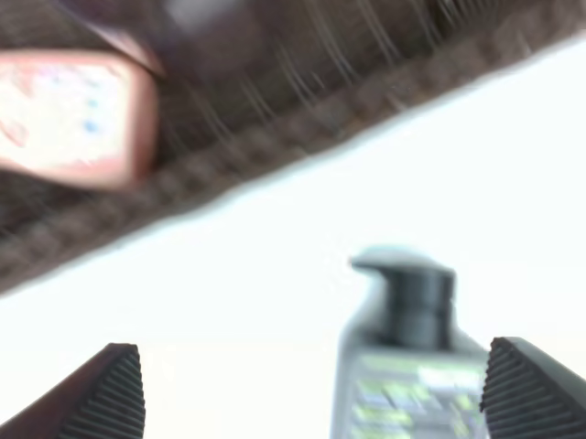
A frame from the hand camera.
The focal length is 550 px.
**Question:** depth from camera for the blurred pink squeeze bottle @ [69, 119]
[centimetres] No need to be exact.
**Answer:** roughly 21 cm

**Question:** How far off is the spot at pixel [50, 41] from the blurred pink squeeze bottle @ [69, 119] (centimetres)? No need to be exact.
**Answer:** roughly 4 cm

**Question:** Distance from the spot at pixel [561, 50] to the spot at pixel [523, 412] (centimetres)? No need to be exact.
**Answer:** roughly 17 cm

**Question:** in the picture how much farther away the spot at pixel [349, 371] is than the spot at pixel [523, 412]
[centimetres] No need to be exact.
**Answer:** roughly 10 cm

**Question:** If you measured straight from the spot at pixel [337, 199] to the spot at pixel [321, 32] with a ruler, what would you get (centimetres)? No need to be exact.
**Answer:** roughly 7 cm

**Question:** Can you tell how far the spot at pixel [321, 32] is from the camera (centimetres)? No need to be exact.
**Answer:** roughly 22 cm

